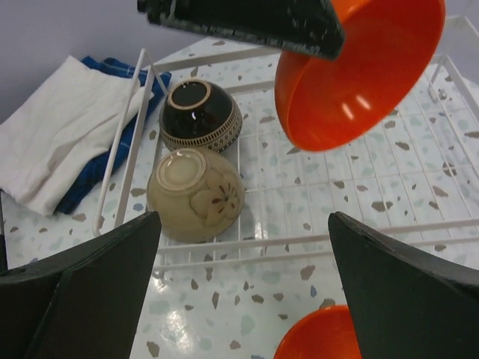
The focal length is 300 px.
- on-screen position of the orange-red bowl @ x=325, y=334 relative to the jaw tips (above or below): below
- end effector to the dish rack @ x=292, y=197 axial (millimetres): 148
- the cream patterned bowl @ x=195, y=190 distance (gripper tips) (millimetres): 145
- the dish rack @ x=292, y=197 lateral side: right
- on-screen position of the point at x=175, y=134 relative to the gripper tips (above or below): above
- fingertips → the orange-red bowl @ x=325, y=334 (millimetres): 128
